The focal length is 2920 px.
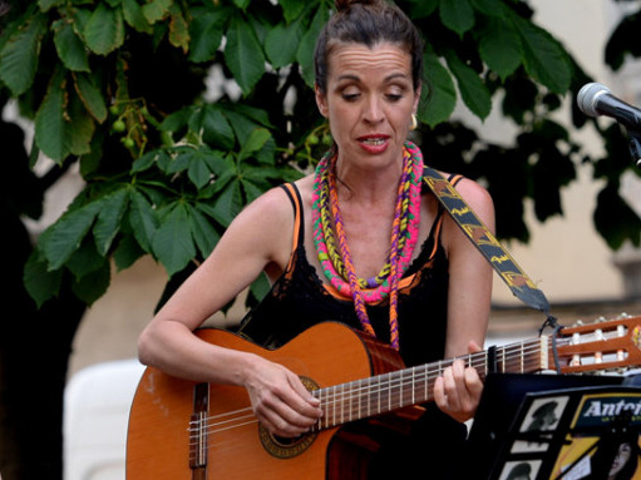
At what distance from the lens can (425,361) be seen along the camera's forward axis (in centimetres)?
702

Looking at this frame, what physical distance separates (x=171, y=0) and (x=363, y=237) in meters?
2.91

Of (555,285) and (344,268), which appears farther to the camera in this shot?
(555,285)

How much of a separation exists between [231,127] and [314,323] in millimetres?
3213

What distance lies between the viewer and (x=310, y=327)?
7.31m

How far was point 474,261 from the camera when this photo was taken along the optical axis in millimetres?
6946

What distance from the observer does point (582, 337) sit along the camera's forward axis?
615cm

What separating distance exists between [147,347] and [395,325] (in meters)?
1.10

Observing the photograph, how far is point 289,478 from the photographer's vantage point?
727 centimetres

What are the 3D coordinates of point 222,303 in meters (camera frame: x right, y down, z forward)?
(-0.26, 0.17, 7.71)

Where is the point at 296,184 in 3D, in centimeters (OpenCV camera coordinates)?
(-6, -14, 757)

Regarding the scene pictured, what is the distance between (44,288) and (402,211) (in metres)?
3.31

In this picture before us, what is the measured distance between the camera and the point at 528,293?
666cm

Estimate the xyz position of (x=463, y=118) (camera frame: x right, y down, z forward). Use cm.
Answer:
(69, -59, 1411)

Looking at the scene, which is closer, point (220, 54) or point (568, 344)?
point (568, 344)

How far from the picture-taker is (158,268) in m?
10.2

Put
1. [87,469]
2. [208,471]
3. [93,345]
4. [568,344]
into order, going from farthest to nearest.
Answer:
[93,345] → [87,469] → [208,471] → [568,344]

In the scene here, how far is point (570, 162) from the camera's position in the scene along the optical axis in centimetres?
1384

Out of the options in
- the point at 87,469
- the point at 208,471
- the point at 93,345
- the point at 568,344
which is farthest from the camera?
the point at 93,345

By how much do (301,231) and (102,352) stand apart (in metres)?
19.6

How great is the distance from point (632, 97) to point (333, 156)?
1857 centimetres

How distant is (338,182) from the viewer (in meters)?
7.46

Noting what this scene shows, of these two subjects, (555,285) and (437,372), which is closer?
(437,372)
